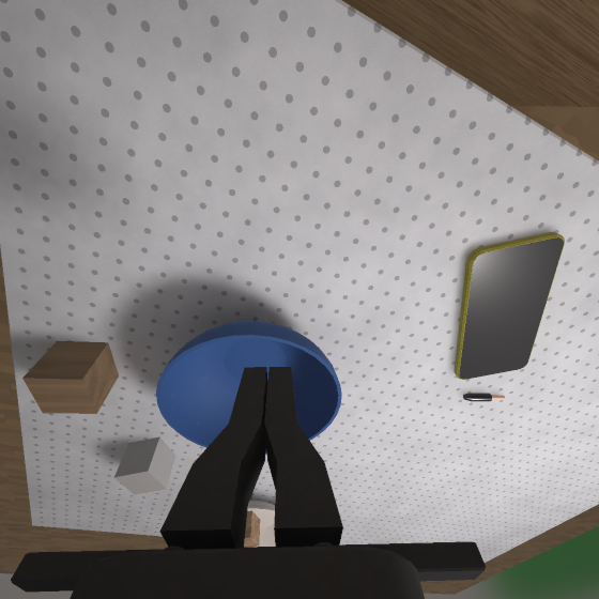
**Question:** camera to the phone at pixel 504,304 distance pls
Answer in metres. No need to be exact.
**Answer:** 0.26 metres

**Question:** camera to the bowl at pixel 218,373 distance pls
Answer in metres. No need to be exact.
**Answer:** 0.29 metres

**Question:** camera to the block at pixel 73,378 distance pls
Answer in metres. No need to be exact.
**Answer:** 0.23 metres

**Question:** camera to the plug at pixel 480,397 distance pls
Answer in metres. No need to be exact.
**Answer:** 0.33 metres

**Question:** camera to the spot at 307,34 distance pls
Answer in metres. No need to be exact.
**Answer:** 0.16 metres

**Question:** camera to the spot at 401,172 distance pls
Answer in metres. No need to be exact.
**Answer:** 0.20 metres

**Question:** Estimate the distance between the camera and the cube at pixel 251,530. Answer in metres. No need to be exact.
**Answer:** 0.44 metres

